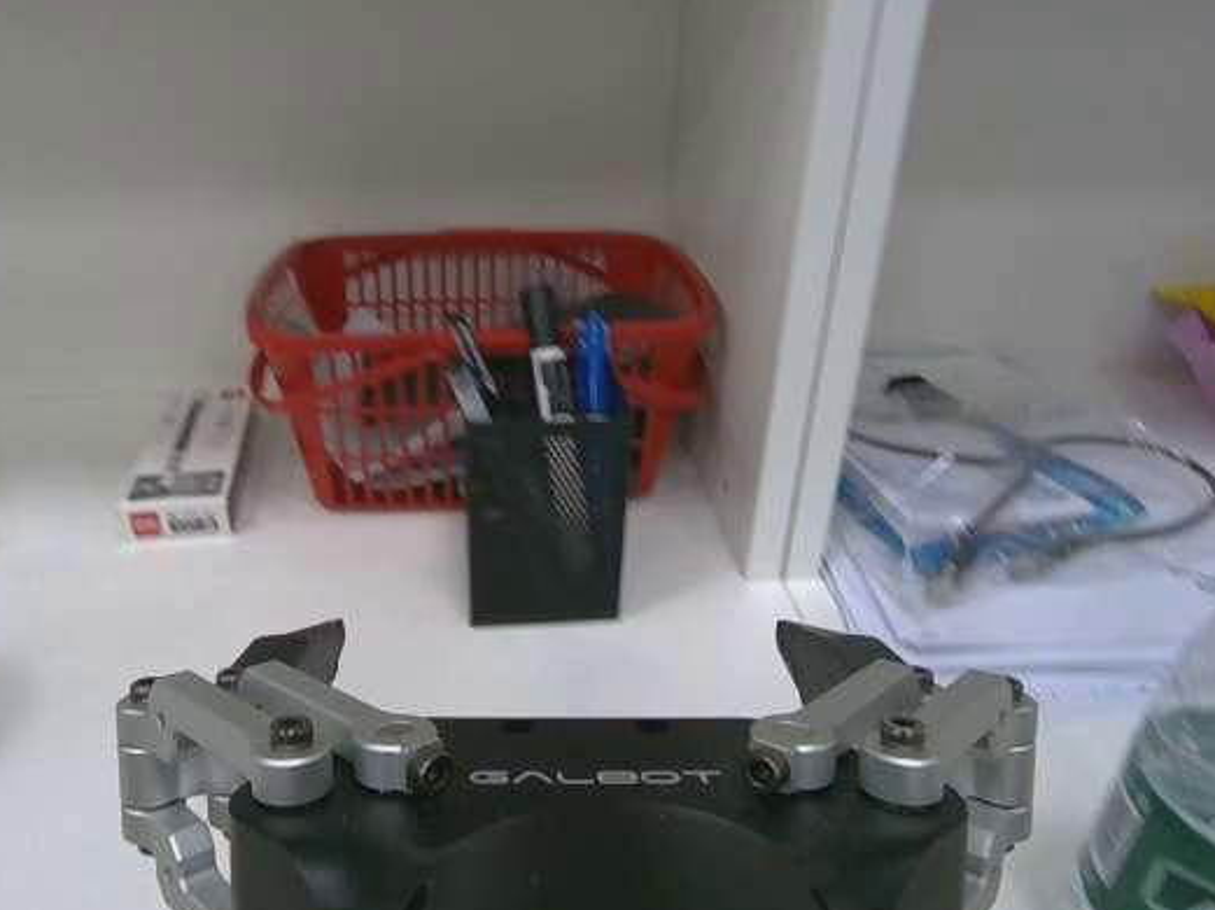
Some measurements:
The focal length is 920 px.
Query: What's the grasp width for the black pen holder @ (544, 512)? No need to be exact. Reply in plain English.
Result: The real-world width of the black pen holder @ (544, 512) is close to 7 cm.
Query: distance camera the black pen holder @ (544, 512)
No need to be exact. Reply in plain English.
Result: From where the picture was taken, the black pen holder @ (544, 512) is about 40 cm away.
